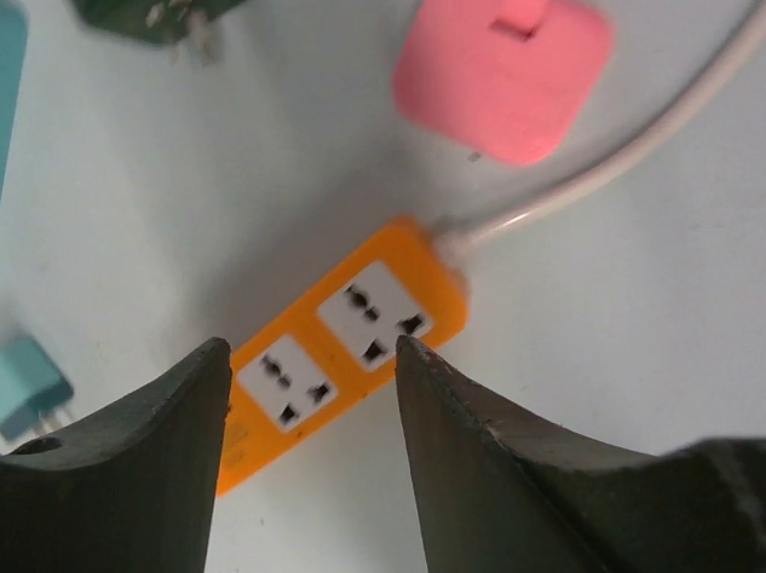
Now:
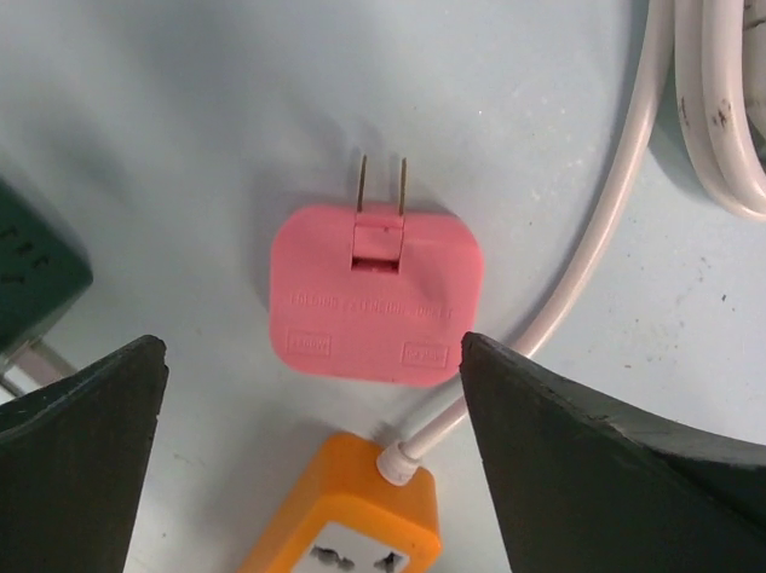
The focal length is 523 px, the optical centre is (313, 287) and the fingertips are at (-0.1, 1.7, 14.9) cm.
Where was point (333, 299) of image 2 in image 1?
[461, 51]
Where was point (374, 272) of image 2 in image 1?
[507, 37]
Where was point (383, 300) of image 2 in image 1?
[505, 64]
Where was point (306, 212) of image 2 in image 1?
out of view
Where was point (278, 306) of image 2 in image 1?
[412, 47]
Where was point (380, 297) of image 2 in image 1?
[503, 62]
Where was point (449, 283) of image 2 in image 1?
[572, 65]
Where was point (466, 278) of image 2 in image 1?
[588, 65]
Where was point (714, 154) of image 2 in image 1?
out of view
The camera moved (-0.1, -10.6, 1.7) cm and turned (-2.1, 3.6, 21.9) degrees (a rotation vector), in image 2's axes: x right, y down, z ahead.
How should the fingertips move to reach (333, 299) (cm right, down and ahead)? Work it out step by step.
Same point in image 1: (461, 51)
Lens distortion: small
With the camera's turn undone = (461, 51) rotated by (2.1, -3.6, -21.9) degrees = (327, -2)
Disparity in y = -2 − 299 = -301 px
Pixels from centre = -2 − 287 = -289 px
Depth = (focal length × move down − pixels from centre × move ahead) / disparity = (523 × (-10.6) − (-289) × 1.7) / (-301) = (-5543.8 − (-491.3)) / (-301) = -5052.5 / (-301) = 16.8 cm
Right of the camera = (x − centre x) × depth / focal length = (333 − 313) × 16.8 / 523 = 0.6 cm
Down from the camera = (y − centre y) × depth / focal length = (299 − 287) × 16.8 / 523 = 0.4 cm
From the fingertips = (right, down, depth) − fingertips = (0.6, 0.4, 16.8) − (-0.1, 1.7, 14.9) = (0.7, -1.3, 1.9) cm
Between the fingers? no
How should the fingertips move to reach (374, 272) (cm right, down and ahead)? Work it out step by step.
Same point in image 1: (507, 37)
Lens distortion: small
With the camera's turn undone = (507, 37) rotated by (2.1, -3.6, -21.9) degrees = (364, -31)
Disparity in y = -31 − 272 = -303 px
Pixels from centre = -31 − 287 = -318 px
Depth = (focal length × move down − pixels from centre × move ahead) / disparity = (523 × (-10.6) − (-318) × 1.7) / (-303) = (-5543.8 − (-540.6)) / (-303) = -5003.2 / (-303) = 16.5 cm
Right of the camera = (x − centre x) × depth / focal length = (374 − 313) × 16.5 / 523 = 1.9 cm
Down from the camera = (y − centre y) × depth / focal length = (272 − 287) × 16.5 / 523 = -0.5 cm
From the fingertips = (right, down, depth) − fingertips = (1.9, -0.5, 16.5) − (-0.1, 1.7, 14.9) = (2.0, -2.2, 1.6) cm
Between the fingers? no
